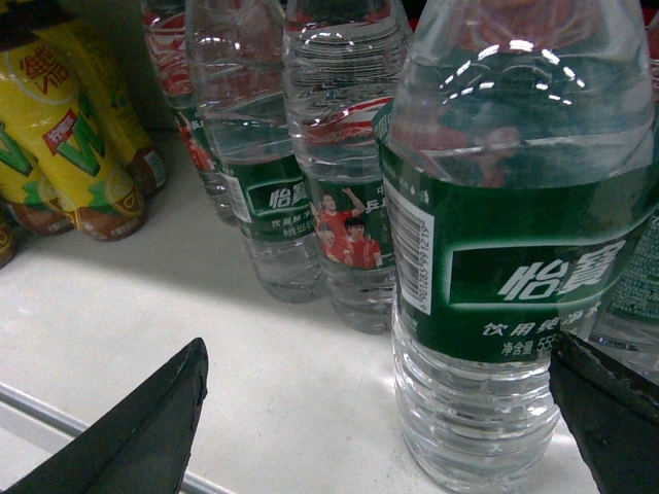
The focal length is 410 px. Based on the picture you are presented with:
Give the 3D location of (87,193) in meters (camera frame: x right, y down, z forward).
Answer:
(-0.212, -0.053, 0.347)

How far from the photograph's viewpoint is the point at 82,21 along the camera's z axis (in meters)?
0.344

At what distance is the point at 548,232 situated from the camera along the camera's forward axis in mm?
78

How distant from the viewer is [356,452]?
0.208 metres

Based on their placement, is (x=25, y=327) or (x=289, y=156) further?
(x=25, y=327)

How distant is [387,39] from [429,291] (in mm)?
110

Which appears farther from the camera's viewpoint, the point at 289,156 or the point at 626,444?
the point at 289,156

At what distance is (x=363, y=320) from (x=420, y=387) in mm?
122

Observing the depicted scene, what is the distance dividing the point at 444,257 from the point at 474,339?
25 millimetres

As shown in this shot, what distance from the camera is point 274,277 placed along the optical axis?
0.277 metres

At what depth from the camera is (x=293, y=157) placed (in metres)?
0.217

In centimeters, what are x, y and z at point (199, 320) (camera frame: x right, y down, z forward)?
(-9.9, 4.7, 29.5)

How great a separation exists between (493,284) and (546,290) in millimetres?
11

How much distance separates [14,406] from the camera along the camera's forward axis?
0.268 m

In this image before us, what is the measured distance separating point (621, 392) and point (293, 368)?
0.197m

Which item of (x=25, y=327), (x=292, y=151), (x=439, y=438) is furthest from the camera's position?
(x=25, y=327)

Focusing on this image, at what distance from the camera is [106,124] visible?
0.365 metres

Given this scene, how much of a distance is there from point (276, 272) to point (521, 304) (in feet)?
0.654

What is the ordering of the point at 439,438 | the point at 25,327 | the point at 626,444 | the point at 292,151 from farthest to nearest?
the point at 25,327, the point at 292,151, the point at 439,438, the point at 626,444

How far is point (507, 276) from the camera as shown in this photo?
0.086m

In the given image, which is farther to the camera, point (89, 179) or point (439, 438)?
point (89, 179)

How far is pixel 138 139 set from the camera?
40.2 cm

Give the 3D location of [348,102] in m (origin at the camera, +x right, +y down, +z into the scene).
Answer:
(0.005, -0.062, 0.167)
